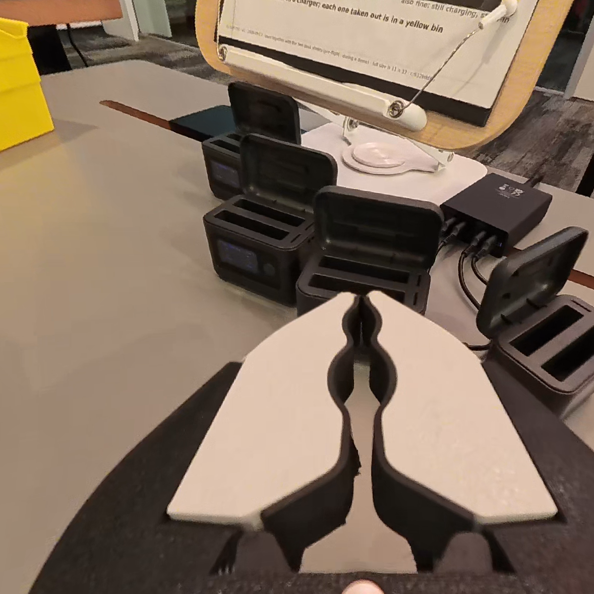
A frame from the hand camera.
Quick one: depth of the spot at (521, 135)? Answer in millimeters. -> It's 2427 mm away.
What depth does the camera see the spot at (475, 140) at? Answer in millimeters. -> Looks like 275 mm.
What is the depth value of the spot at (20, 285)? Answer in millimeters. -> Depth: 325 mm.
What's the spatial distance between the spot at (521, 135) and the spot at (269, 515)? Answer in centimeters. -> About 295.9 cm.
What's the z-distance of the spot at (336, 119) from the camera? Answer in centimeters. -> It's about 49.9 cm away.
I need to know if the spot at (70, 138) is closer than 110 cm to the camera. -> yes
